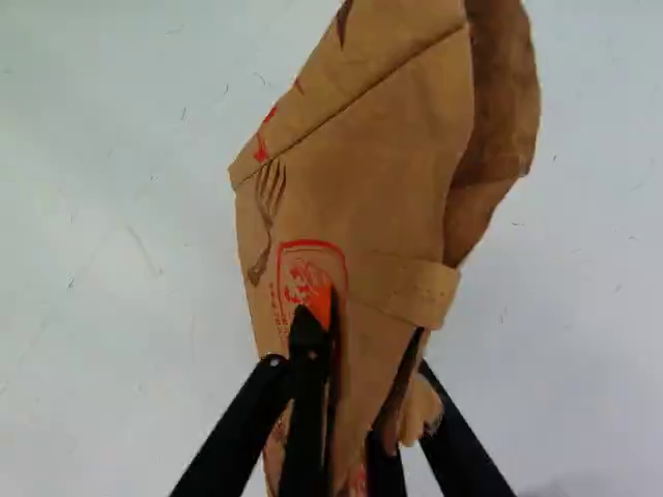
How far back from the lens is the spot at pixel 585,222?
Estimated at 374 millimeters.
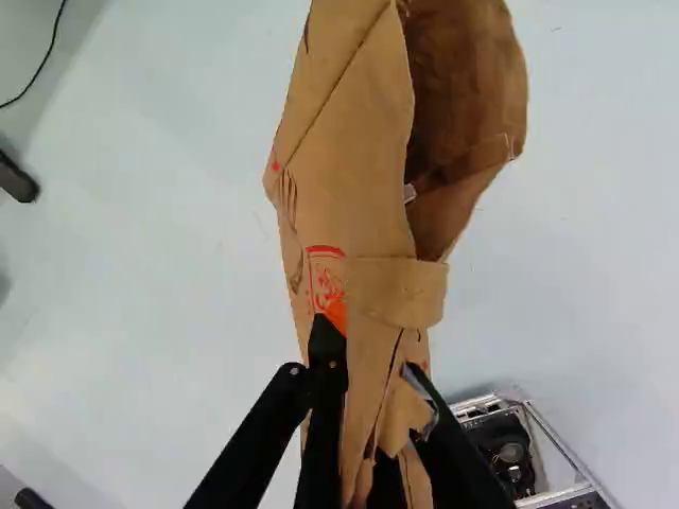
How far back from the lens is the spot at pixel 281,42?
Estimated at 589 millimeters.
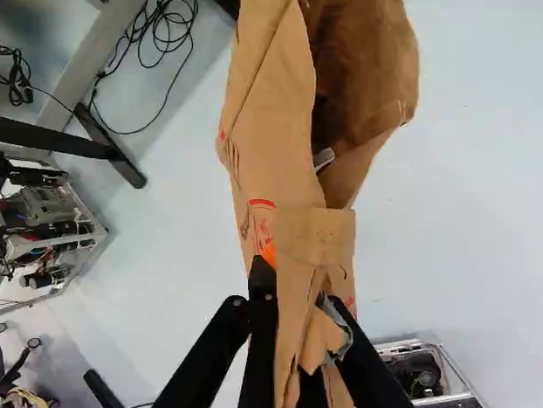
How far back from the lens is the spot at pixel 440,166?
Estimated at 751 millimeters.
